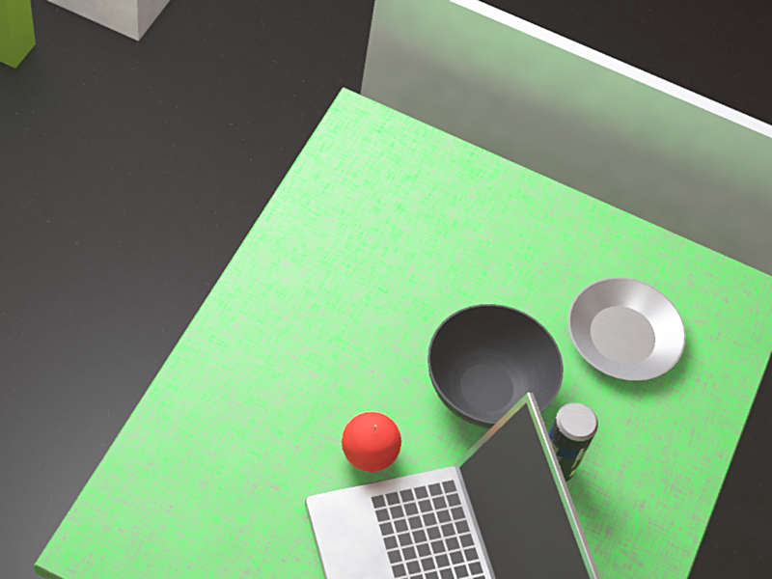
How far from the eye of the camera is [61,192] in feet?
10.500

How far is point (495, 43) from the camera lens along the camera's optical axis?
222.6 cm

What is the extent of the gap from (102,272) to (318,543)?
1.389 metres

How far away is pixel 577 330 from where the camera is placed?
206.7 centimetres

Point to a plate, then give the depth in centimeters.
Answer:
[626, 328], 209.2 centimeters

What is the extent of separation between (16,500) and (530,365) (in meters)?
1.232

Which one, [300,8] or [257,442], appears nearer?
[257,442]

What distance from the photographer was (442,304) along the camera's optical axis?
2.083 m

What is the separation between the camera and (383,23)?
2.299 metres

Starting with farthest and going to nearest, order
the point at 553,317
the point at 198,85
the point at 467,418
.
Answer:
the point at 198,85 → the point at 553,317 → the point at 467,418

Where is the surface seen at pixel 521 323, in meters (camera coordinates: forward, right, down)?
(2.017, 0.183, 0.046)

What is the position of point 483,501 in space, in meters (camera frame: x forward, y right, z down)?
(1.880, 0.123, 0.266)

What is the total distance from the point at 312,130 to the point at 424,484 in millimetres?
1583

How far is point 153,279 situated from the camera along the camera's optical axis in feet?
10.211

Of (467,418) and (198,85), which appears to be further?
(198,85)

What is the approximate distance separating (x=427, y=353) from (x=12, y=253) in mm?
1364

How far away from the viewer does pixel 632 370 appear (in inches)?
80.70

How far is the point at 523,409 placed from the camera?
71.51 inches
